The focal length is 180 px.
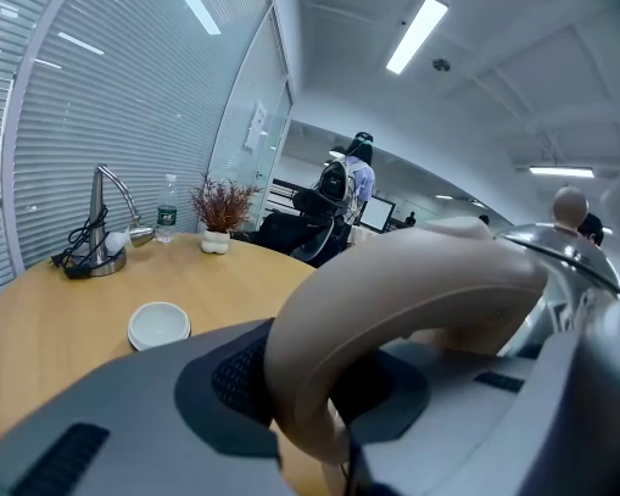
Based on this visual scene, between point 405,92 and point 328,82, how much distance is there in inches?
57.06

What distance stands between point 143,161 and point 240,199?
51.6 centimetres

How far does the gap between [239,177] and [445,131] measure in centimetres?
384.9

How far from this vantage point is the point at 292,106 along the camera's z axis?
105.36 inches

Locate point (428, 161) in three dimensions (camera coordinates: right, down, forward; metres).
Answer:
(2.268, -1.603, 2.956)

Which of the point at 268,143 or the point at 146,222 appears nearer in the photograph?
the point at 146,222

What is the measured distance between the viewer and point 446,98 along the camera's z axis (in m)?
2.483

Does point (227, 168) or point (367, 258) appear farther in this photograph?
point (227, 168)

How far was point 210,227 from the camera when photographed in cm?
55.2

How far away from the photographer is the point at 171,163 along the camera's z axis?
718mm

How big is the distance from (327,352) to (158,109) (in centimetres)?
97.3

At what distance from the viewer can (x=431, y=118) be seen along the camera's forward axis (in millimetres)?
2677

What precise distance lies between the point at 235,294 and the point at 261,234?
0.578 m

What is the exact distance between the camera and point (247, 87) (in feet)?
3.506

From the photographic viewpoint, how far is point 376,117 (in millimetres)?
2740

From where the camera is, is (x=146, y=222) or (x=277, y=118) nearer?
(x=146, y=222)

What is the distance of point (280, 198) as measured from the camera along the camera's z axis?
142.72 inches

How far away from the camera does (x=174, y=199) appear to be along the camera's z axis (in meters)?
0.509

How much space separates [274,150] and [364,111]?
5.814ft

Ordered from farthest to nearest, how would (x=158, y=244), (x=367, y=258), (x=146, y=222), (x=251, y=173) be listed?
(x=251, y=173) → (x=146, y=222) → (x=158, y=244) → (x=367, y=258)

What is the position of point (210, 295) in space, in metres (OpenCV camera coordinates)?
(-0.240, 0.119, 0.405)

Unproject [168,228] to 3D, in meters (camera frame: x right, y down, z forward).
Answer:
(-0.473, -0.060, 0.515)

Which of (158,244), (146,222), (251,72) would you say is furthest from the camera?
(251,72)
